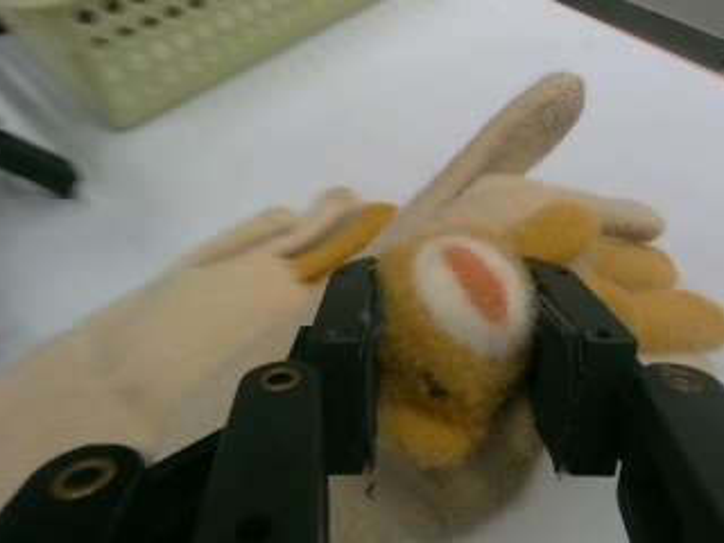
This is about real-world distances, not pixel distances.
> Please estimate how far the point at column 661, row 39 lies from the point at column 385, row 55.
53.8 inches
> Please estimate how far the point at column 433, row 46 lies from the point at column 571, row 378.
13.0 inches
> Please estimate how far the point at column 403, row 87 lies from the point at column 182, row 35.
5.4 inches
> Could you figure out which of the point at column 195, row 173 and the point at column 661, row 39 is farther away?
The point at column 661, row 39
